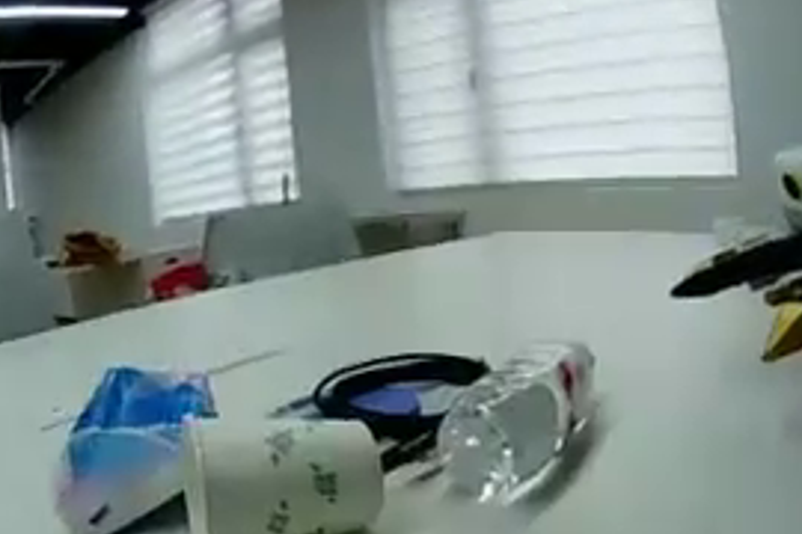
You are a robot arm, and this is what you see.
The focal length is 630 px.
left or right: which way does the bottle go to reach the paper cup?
left
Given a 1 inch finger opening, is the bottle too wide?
yes
